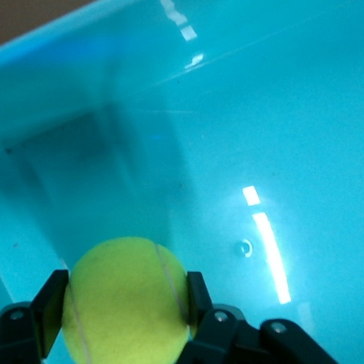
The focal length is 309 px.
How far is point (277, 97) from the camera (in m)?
0.171
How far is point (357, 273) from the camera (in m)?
0.185
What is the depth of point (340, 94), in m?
0.169
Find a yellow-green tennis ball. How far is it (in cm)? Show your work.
Pixel: (125, 301)
Edge pixels: (64, 301), (187, 301)
Size in the image = 187 - 64 = 123 px
Physical size ≈ 5.5 cm
Distance = focal length · physical size / size in the image = 309 · 5.5 / 123 = 13.8 cm
